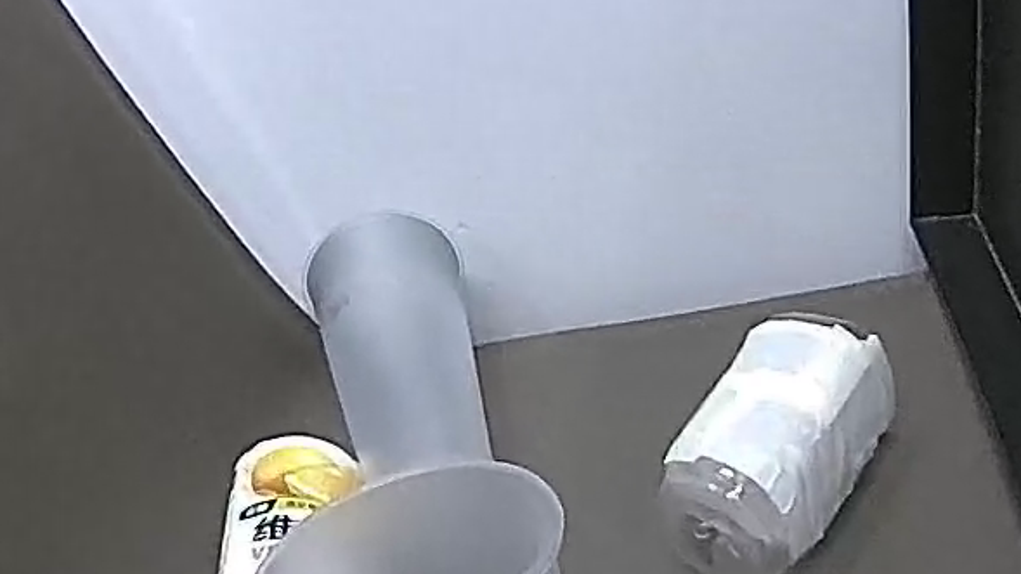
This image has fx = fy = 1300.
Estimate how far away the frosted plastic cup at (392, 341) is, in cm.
65.0
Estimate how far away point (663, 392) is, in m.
0.611
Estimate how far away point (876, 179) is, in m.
0.599
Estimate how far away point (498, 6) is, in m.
0.586
